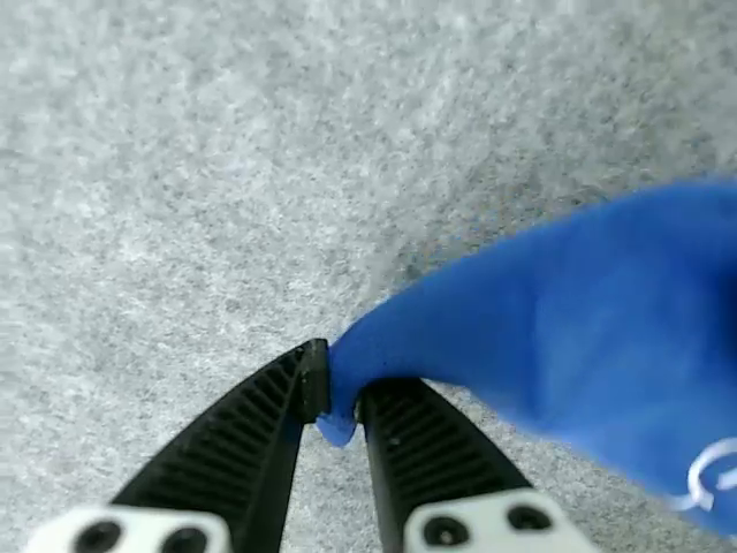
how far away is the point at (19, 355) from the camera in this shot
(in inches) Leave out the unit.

6.6

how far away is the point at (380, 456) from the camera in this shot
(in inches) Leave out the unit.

3.6

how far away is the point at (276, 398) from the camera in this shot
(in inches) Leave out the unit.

4.3

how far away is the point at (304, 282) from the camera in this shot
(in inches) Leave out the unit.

6.1

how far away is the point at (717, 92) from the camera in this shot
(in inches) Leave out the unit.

5.2

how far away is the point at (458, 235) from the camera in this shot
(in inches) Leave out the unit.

5.9

